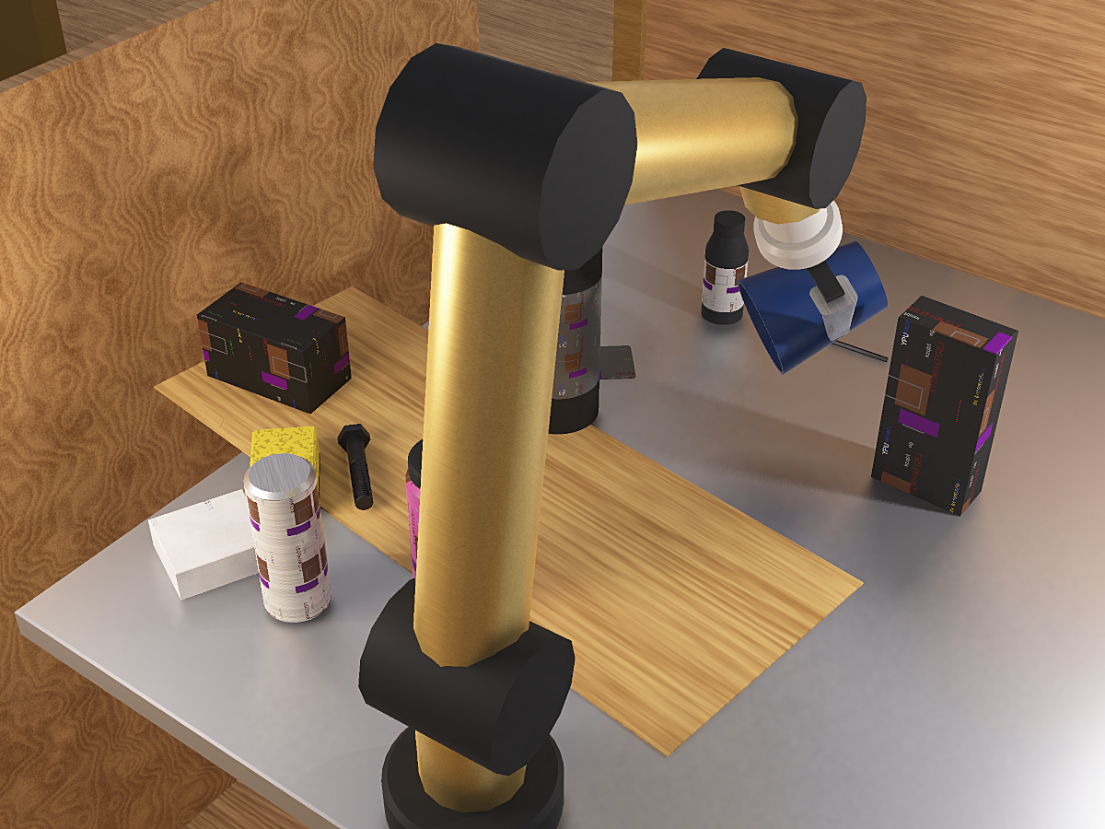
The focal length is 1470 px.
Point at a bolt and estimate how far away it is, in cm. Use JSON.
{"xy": [357, 462], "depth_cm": 127.7}
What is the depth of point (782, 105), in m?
1.004
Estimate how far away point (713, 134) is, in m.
0.901
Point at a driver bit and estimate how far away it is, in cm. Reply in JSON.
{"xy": [861, 351], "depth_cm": 144.0}
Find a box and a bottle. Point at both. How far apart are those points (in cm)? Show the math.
Box: pixel (275, 346), depth ≈ 133.4 cm
Bottle: pixel (725, 269), depth ≈ 144.3 cm
Difference across the image ≈ 42.7 cm
Depth difference = 144.3 - 133.4 = 10.9 cm
Distance = √(difference across the image² + depth difference²) = √(42.7² + 10.9²) = 44.1 cm
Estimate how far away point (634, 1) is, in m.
2.601
